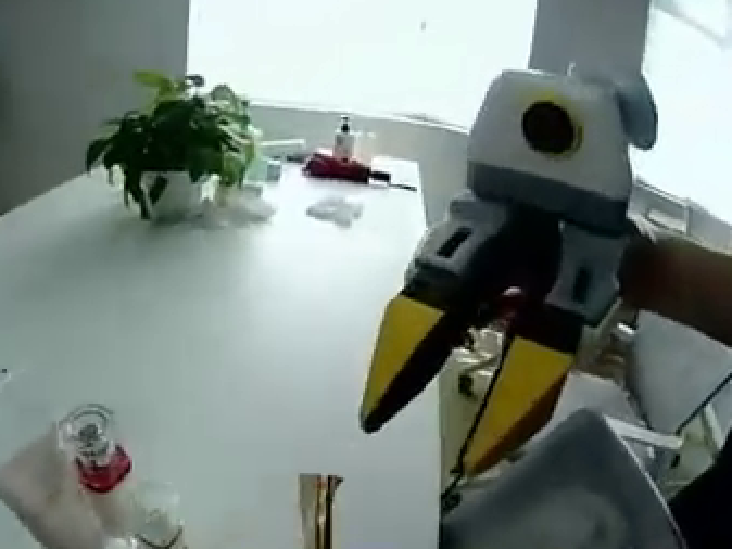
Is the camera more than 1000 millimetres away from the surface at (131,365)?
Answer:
nope
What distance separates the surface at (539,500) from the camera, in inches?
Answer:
approximately 12.9 inches
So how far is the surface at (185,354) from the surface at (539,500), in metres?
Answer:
approximately 0.470 metres
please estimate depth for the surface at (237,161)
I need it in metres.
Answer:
approximately 0.997 metres
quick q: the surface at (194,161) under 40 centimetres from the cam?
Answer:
nope
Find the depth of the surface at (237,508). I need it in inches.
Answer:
approximately 14.9 inches
